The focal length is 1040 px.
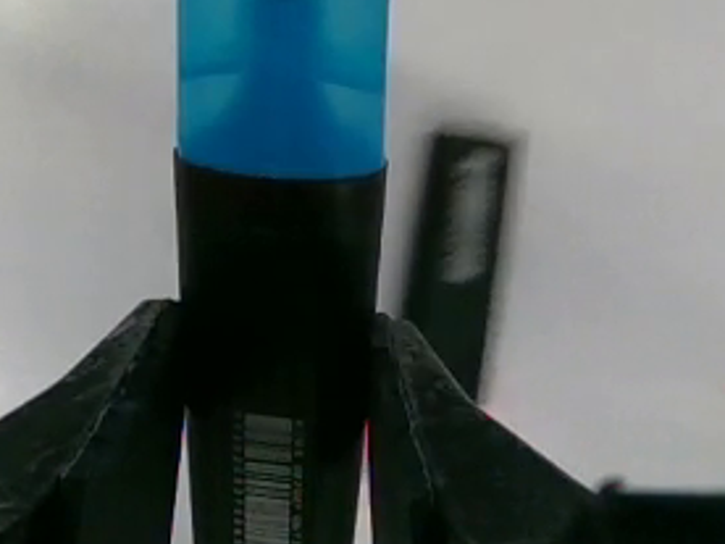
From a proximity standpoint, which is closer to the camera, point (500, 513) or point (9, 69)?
point (500, 513)

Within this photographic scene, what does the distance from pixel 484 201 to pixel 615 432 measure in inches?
3.50

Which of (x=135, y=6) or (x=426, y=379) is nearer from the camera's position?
(x=426, y=379)

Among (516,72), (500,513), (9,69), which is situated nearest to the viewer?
(500,513)

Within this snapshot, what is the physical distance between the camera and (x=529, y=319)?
307mm

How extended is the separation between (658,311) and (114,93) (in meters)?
0.174

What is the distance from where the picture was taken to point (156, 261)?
0.273 metres

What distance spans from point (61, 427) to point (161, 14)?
18.3cm

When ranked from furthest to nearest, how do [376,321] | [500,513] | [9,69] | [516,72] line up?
1. [516,72]
2. [9,69]
3. [376,321]
4. [500,513]

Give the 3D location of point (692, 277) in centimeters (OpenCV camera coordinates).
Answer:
(10.0, 0.1, 32.0)

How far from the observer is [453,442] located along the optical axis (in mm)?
95

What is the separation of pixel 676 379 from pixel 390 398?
239 mm

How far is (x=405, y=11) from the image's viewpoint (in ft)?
0.909

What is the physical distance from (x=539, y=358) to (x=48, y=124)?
6.14 inches

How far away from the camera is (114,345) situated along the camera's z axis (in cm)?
12.5

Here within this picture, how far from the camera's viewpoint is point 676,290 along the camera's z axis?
0.319m

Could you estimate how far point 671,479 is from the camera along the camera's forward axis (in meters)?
0.334

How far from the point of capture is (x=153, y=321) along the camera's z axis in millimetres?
134

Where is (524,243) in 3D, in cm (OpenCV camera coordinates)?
(4.6, -0.9, 30.2)

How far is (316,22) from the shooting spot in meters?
0.115

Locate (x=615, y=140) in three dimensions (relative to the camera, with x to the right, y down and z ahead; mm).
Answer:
(74, -38, 303)

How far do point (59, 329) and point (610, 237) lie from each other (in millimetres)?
160

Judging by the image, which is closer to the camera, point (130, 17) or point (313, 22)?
point (313, 22)
